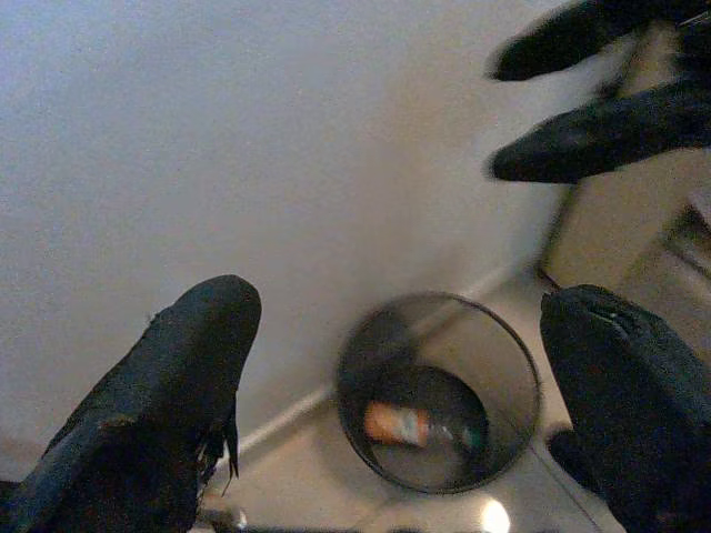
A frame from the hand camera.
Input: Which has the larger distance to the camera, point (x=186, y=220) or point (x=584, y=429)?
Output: point (x=186, y=220)
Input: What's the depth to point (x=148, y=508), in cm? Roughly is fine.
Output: 6
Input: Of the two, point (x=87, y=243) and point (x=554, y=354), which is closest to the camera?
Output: point (x=554, y=354)
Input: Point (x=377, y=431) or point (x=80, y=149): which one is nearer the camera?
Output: point (x=80, y=149)
